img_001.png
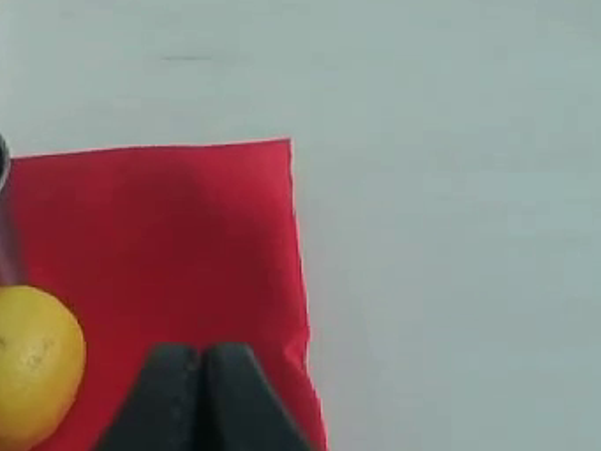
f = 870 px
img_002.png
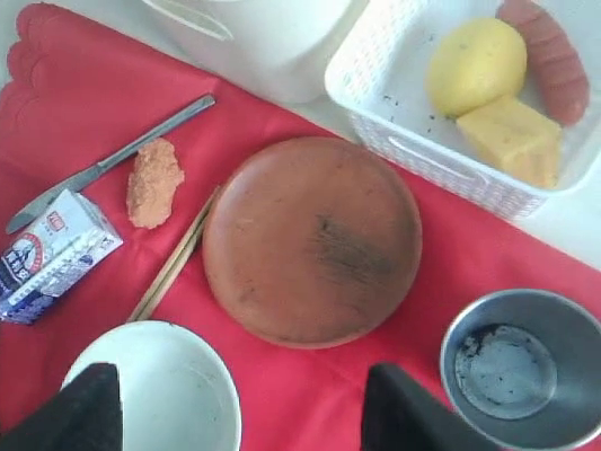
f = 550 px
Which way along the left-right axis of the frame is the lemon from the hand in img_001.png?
Left
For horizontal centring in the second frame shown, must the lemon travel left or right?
Left
